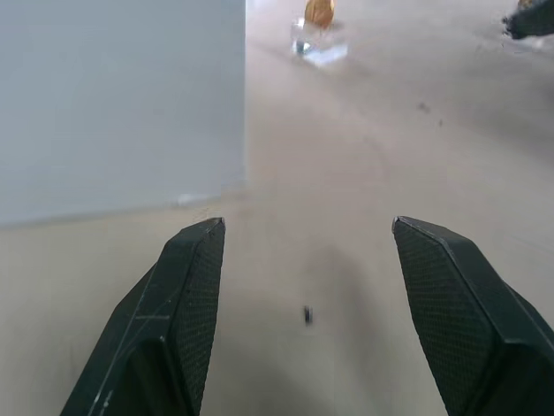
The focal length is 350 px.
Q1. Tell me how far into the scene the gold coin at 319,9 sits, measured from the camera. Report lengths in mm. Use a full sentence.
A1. The estimated depth of the gold coin at 319,9 from the camera is 233 millimetres.

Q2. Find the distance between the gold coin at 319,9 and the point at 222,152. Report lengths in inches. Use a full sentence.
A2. The vector from the gold coin at 319,9 to the point at 222,152 has a length of 6.2 inches.

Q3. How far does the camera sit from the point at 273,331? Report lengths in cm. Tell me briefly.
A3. The point at 273,331 sits 9.7 centimetres from the camera.

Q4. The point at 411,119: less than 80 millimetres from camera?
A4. No.

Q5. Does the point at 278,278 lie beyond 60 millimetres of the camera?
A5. Yes.

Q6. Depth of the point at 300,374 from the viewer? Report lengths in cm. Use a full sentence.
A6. Along the camera's viewing axis, the point at 300,374 is 9.0 centimetres out.

